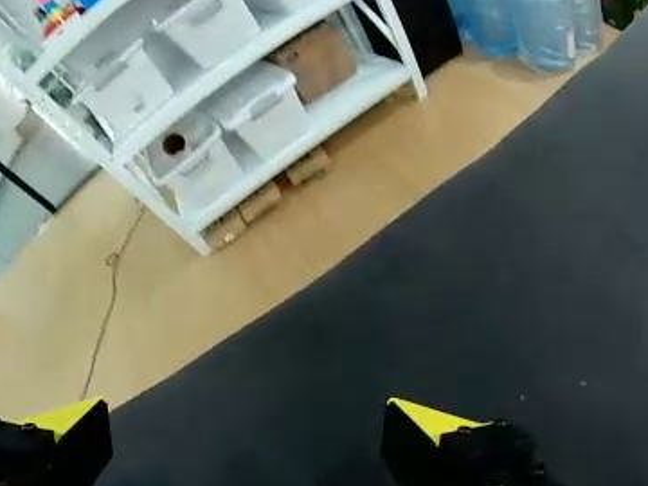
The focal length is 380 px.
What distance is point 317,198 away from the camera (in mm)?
1407

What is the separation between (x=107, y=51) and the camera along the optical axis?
1227 millimetres

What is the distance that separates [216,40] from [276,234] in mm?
718

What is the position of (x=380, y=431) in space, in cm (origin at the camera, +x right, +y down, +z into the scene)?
(3.2, 9.4, 17.5)

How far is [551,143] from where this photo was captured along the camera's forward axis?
0.228 meters

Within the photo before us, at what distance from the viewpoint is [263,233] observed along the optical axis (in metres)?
1.419

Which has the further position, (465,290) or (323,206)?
(323,206)

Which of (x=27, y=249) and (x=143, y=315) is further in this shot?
(x=27, y=249)

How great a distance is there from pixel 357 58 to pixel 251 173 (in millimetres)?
725

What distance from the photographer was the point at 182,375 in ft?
0.786

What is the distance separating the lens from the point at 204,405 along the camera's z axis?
22.0 cm

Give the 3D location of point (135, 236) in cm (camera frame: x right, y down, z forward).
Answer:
(-96.1, -4.1, 178.1)

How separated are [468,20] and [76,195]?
2.963m

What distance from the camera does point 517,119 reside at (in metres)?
1.236

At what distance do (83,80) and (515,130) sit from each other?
5.274 ft

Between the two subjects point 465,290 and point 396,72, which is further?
point 396,72

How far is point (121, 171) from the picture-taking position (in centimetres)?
110.7

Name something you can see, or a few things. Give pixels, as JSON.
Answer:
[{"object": "table", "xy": [585, 274]}]
